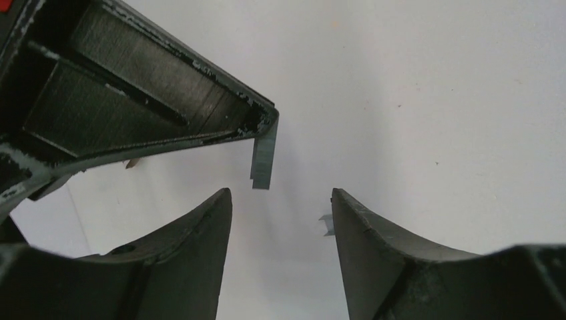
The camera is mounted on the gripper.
Q: The black stapler located at <133, 100> closer than 20 cm to the lens? Answer yes or no.
A: Yes
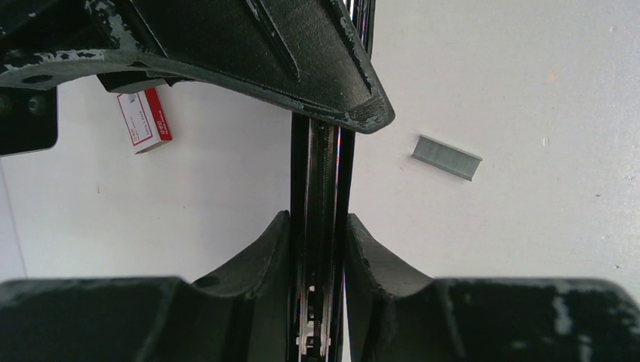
Q: The surface at <593, 85> closer than 30 cm to the lens? Answer yes or no.
A: Yes
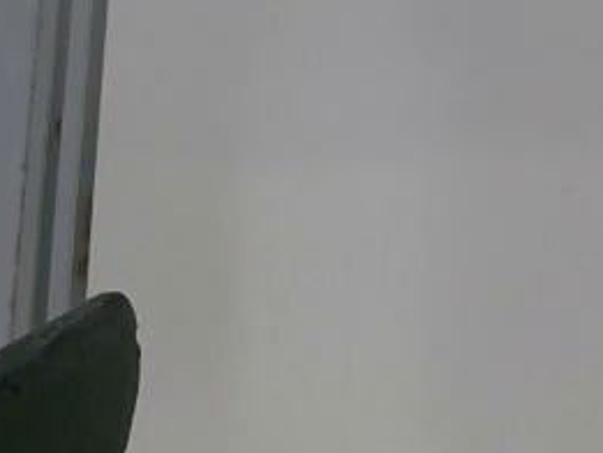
Q: The surface at <537, 271> closer than 81 cm to the lens? Answer yes or no.
A: Yes
